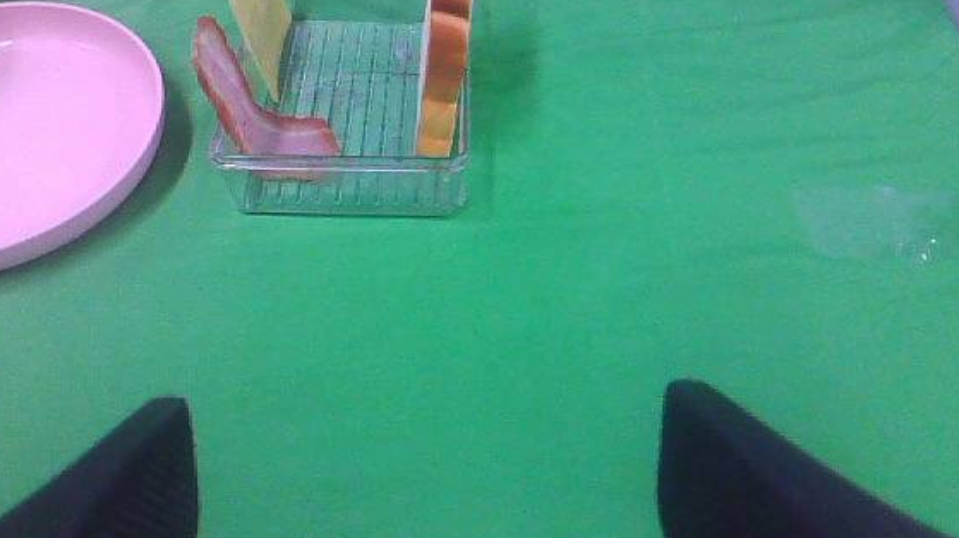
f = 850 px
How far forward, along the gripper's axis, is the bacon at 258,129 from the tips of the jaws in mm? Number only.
378
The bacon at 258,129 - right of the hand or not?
Nope.
